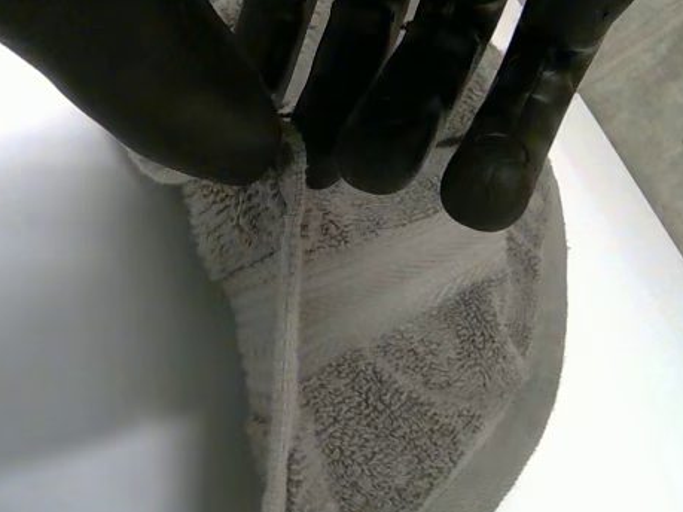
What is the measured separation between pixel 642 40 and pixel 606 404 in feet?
1.252

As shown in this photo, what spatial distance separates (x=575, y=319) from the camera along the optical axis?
456mm

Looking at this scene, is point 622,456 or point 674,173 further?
point 674,173

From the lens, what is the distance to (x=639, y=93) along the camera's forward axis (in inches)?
24.03

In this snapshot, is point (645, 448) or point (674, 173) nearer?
point (645, 448)

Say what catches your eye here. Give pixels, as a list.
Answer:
- towel [411,386]

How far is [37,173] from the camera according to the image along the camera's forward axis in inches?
6.58

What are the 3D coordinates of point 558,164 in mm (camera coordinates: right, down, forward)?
(194, -82, 535)

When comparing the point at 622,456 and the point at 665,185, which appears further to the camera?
the point at 665,185

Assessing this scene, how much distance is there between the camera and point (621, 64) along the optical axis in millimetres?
618

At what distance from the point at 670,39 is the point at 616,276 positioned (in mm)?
258

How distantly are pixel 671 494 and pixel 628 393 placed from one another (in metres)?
0.071

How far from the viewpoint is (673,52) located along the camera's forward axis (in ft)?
1.925

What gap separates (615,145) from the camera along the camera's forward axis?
629mm

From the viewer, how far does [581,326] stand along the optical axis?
1.500 feet

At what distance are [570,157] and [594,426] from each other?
252mm

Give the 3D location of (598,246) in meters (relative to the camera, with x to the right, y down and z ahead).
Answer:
(0.220, -0.009, 0.517)

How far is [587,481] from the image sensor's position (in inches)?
15.24
